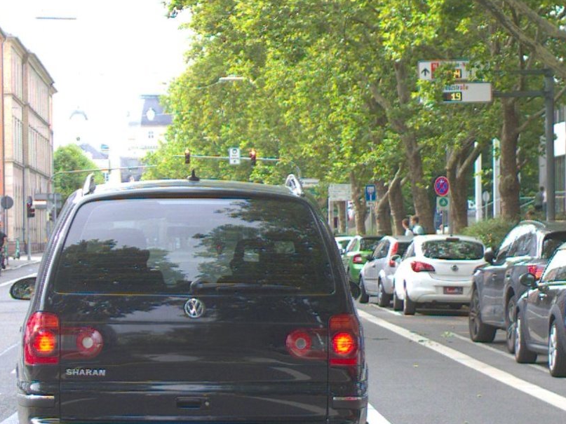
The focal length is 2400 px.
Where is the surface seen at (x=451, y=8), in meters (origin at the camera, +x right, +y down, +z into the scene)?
(4.18, -5.03, 60.08)

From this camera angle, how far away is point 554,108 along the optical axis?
215 ft

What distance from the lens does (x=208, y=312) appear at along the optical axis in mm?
10960

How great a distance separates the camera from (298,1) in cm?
6076

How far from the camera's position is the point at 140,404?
11016 millimetres

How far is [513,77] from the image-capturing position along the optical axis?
2348 inches

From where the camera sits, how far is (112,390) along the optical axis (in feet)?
36.0

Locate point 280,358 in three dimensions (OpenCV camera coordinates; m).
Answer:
(-0.01, 0.67, 11.03)

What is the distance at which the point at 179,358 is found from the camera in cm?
1099

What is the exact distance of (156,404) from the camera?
36.0ft

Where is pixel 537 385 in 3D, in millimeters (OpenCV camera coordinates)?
(2457, 1665, 23255)

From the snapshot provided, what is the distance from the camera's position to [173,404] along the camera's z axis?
1100 cm
